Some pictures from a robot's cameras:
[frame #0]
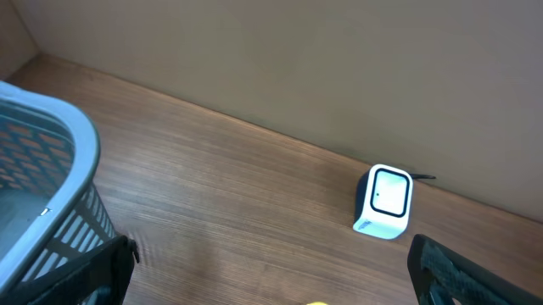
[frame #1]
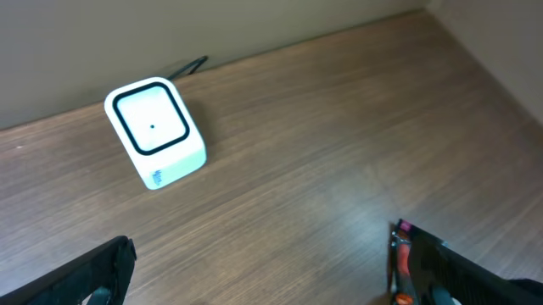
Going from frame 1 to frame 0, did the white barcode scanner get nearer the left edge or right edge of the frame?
right edge
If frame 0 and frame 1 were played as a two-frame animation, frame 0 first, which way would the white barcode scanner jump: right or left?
left
